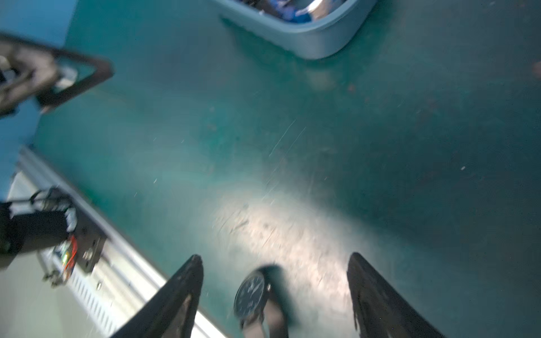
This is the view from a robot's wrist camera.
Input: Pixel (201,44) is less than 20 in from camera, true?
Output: Yes.
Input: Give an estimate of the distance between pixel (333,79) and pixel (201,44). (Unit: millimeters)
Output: ~205 mm.
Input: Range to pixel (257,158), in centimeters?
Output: ~23 cm.
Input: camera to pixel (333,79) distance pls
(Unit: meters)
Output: ~0.20 m.
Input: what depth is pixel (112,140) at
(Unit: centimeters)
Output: ~34 cm.
